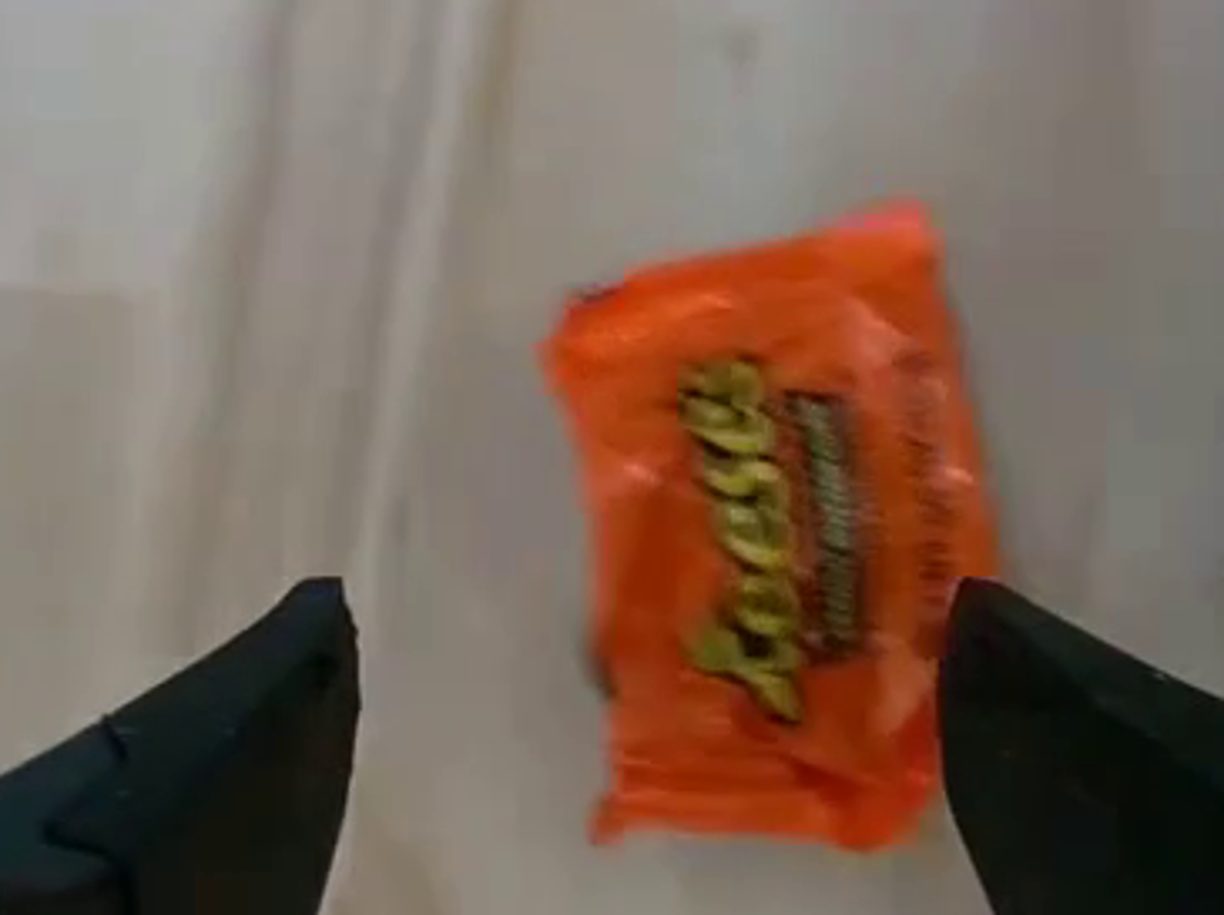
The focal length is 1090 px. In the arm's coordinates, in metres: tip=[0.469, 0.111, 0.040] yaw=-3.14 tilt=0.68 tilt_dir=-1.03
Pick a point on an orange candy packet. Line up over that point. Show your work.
Orange candy packet: at (783, 544)
Going straight down, the gripper lands at: (706, 648)
Gap right in the image ≈ 0.009 m
Gap up in the image ≈ 0.011 m
Image right, in the arm's axes = (cos(yaw), sin(yaw)) = (cos(-3.14), sin(-3.14)) = (-1.000, -0.002)
Image up, in the arm's axes = (-sin(yaw), cos(yaw)) = (0.002, -1.000)
Move = gap right × image right + gap up × image up = 0.009 × (-1.000, -0.002) + 0.011 × (0.002, -1.000) = (-0.009, -0.011) m
Target = tip + move = (0.469, 0.111) + (-0.009, -0.011) = (0.460, 0.100) m
Length of the move = √((-0.009)² + (-0.011)²) = 0.014 m
Lined up before moving (within 0.02 m)? 0.014 < 0.02, so yes
